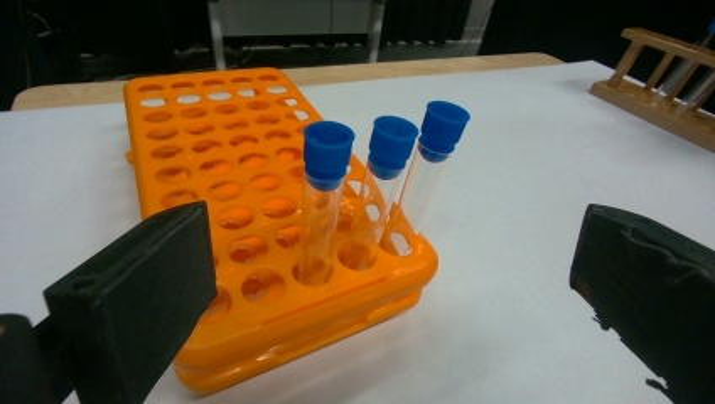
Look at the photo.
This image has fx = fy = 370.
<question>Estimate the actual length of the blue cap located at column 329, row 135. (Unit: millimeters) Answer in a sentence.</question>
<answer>The actual length of the blue cap located at column 329, row 135 is close to 22 mm.</answer>
